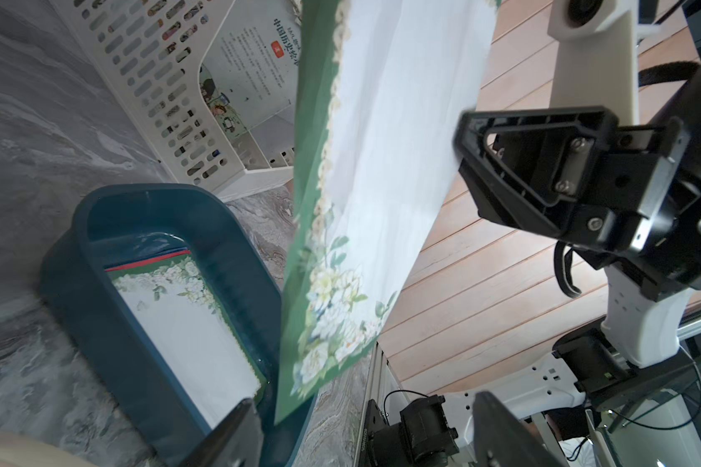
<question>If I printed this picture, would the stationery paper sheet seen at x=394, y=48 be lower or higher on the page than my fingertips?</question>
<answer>Higher</answer>
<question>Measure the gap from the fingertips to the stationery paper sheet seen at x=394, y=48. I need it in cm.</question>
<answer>11</answer>
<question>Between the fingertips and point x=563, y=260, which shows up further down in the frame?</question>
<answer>The fingertips</answer>
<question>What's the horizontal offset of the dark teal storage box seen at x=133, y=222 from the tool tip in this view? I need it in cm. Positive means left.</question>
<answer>21</answer>
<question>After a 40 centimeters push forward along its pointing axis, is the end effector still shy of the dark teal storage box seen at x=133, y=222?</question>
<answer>No</answer>
